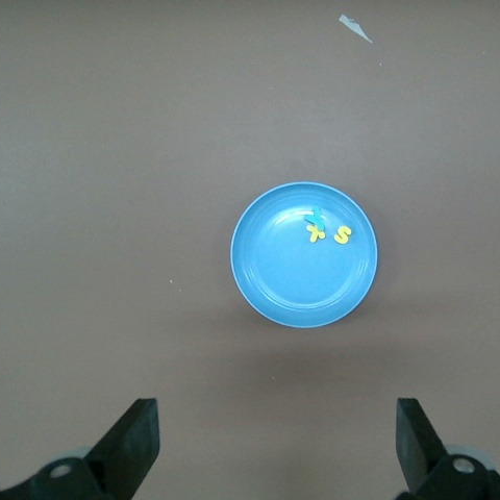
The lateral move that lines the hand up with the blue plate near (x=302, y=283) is 0.7 centimeters right.
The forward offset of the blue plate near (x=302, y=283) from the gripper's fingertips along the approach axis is 39.9 centimeters.
